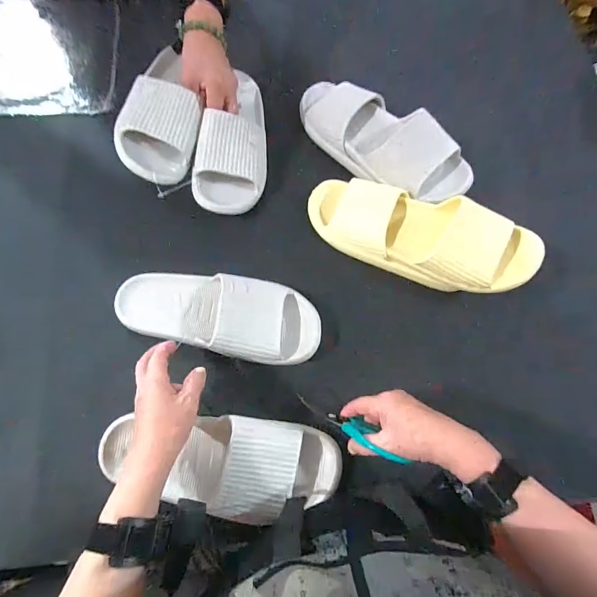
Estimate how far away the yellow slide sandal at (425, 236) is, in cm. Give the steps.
Endpoints: (309, 218), (544, 258)
True size ≈ 33.5 cm
Apparent size = √((544 - 309)² + (258 - 218)²) = 238 px
Focal length ≈ 380 px
Distance = focal length × true size / apparent size = 380 × 33.5 / 238 = 53.5 cm
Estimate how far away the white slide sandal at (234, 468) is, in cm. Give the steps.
Endpoints: (98, 451), (338, 481)
True size ≈ 28.4 cm
Apparent size = √((338 - 98)² + (481 - 451)²) = 242 px
Distance = focal length × true size / apparent size = 380 × 28.4 / 242 = 44.6 cm
